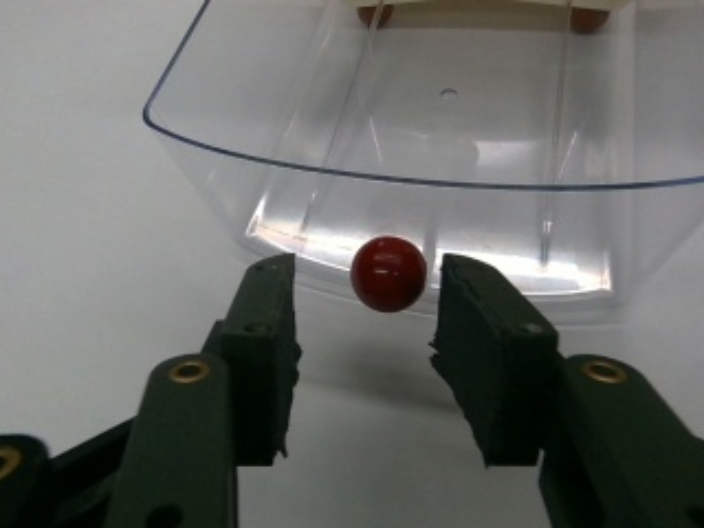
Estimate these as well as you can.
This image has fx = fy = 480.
- quick q: the spot at <672, 146> farther from cam than the spot at <216, 496>? Reply YES or NO.
- YES
- If I drew a straight line from the spot at <216, 397> to the spot at <687, 210>, how long would it be? I need it in mm. Roughly is fine.
- roughly 152 millimetres
- Say the depth of the spot at <62, 225>. I need it in mm. Roughly is fine.
- roughly 182 millimetres
- Is the spot at <14, 251> more remote from the camera than the spot at <216, 397>? Reply YES or NO.
- YES
- Tell me the distance from the viewpoint to the spot at <452, 223>. I need it in mm. Roughly is fine.
- roughly 157 millimetres
- Compute the depth of the spot at <687, 210> in camera coordinates. I need it in mm. Roughly is fine.
- roughly 149 millimetres
